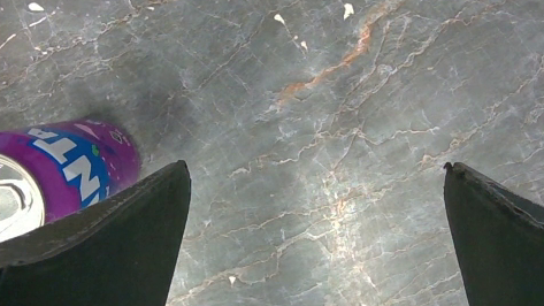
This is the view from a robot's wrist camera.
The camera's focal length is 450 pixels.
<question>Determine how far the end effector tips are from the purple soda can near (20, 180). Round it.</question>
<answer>14 cm.</answer>
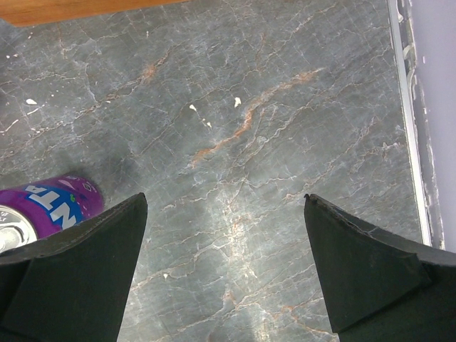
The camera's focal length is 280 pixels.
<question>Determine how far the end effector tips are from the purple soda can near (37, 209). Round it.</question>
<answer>13 cm.</answer>
